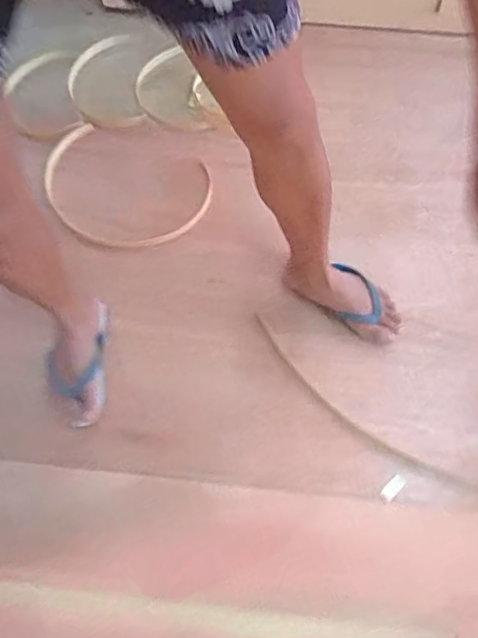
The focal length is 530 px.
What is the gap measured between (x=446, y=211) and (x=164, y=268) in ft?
1.963

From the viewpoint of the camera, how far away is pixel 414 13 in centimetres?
125.3

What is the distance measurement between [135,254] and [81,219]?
0.487ft

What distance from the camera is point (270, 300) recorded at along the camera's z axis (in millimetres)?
1042

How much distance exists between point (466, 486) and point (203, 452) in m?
0.472

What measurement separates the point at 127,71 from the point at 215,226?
465mm

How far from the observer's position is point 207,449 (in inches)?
38.71

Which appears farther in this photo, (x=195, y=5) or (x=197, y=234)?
(x=197, y=234)

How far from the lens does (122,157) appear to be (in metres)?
1.234

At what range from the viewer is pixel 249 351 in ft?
3.365

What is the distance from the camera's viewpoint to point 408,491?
907 millimetres

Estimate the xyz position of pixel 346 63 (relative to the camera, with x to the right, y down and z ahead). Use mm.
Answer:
(256, -608, 1285)

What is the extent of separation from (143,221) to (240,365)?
391mm

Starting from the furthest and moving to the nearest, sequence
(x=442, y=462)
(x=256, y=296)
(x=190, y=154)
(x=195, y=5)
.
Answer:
(x=190, y=154) > (x=256, y=296) > (x=442, y=462) > (x=195, y=5)

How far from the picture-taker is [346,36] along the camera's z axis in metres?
1.298

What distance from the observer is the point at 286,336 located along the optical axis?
40.01 inches

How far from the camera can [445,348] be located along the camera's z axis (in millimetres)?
1021

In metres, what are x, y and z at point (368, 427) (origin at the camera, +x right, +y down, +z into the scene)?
(0.238, 0.200, 0.964)

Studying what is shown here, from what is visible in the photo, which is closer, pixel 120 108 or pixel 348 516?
pixel 348 516

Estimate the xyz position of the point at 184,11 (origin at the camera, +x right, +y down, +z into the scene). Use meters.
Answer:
(-0.051, -0.289, 0.511)

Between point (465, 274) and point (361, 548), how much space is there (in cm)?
57.2

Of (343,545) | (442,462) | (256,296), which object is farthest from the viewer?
(256,296)

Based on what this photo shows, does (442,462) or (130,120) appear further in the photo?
(130,120)
